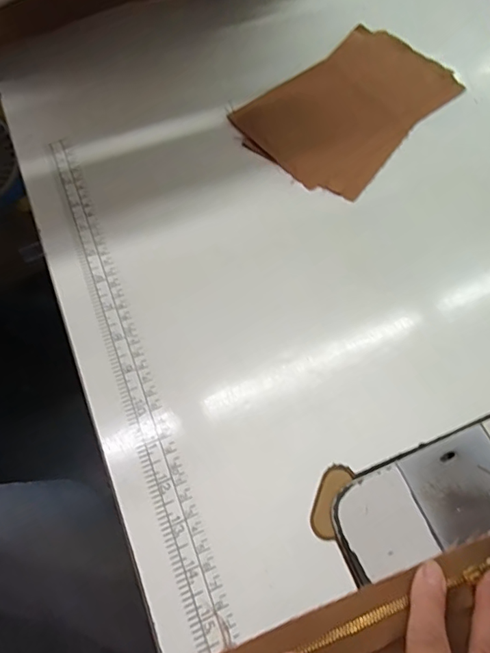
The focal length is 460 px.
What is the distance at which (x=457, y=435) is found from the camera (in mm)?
299

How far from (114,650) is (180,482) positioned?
15.3 cm

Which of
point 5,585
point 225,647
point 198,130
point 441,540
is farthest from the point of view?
point 198,130

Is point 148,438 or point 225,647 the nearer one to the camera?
point 225,647

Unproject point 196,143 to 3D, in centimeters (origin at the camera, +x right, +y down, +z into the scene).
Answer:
(-4.2, -15.9, 40.3)

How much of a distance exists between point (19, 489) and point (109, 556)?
0.444 ft

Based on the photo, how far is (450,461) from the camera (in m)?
0.290

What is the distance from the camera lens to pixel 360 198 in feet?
1.266

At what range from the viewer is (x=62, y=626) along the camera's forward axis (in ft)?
1.066

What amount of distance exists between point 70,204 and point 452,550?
1.193ft

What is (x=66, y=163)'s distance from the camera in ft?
1.291

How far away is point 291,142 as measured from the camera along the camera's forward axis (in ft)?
1.321

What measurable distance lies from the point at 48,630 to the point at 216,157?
37.8 centimetres

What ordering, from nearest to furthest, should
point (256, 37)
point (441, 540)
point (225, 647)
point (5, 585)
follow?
point (225, 647)
point (441, 540)
point (5, 585)
point (256, 37)

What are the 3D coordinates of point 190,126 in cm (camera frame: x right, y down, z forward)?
(-4.9, -17.9, 41.4)

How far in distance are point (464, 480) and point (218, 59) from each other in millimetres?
428

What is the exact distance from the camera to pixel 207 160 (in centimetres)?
39.1

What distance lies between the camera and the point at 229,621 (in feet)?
0.825

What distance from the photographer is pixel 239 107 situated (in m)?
0.424

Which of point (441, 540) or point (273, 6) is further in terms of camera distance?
point (273, 6)

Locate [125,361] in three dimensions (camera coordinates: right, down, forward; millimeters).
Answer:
(-82, 24, 317)

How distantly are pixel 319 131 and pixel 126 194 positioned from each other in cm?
17.8

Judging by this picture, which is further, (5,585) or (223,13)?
(223,13)
